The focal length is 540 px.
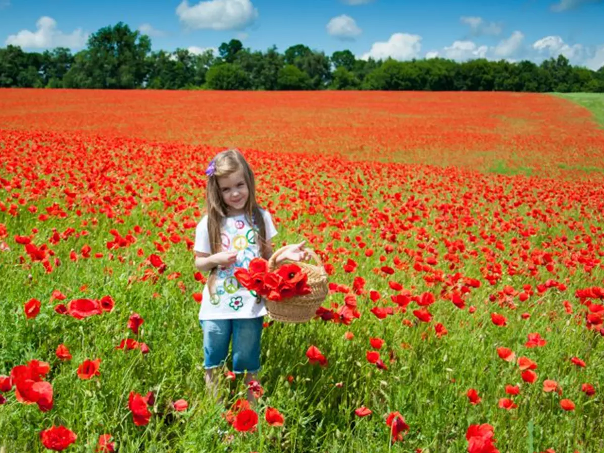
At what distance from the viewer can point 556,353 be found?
3.22 metres

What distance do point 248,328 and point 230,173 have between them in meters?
0.72

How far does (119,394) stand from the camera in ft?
6.98

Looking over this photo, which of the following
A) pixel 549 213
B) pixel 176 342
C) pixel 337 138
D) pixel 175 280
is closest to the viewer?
pixel 176 342

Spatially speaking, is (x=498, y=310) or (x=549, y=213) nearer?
(x=498, y=310)

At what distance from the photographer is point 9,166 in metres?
6.16

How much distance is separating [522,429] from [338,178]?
797 cm

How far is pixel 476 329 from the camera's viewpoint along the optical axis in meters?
3.42

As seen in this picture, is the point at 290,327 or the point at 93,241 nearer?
the point at 290,327

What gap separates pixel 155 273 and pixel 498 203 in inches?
292

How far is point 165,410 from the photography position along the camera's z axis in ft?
7.09

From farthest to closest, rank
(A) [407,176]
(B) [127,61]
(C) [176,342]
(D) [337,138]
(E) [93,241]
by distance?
1. (B) [127,61]
2. (D) [337,138]
3. (A) [407,176]
4. (E) [93,241]
5. (C) [176,342]

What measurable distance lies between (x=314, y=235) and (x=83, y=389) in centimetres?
343

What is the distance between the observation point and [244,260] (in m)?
2.57

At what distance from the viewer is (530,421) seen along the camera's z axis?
220 cm

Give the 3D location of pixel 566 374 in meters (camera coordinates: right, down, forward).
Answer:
(1.54, 0.86, 3.18)

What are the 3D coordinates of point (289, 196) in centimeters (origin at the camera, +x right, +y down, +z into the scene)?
(-18, -41, 738)

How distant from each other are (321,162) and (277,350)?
9.55 meters

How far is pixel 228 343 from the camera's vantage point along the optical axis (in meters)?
2.50

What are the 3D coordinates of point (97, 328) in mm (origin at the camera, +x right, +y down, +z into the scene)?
(-955, 477, 2520)

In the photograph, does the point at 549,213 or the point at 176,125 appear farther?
the point at 176,125

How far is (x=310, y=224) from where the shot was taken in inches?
240

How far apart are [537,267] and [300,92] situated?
45.1m
